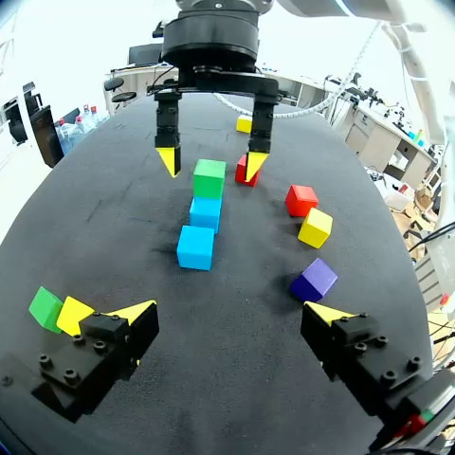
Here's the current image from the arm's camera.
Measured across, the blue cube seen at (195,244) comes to 31 mm.
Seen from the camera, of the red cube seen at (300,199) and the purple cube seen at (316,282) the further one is the red cube.
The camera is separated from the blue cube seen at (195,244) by 175 mm.
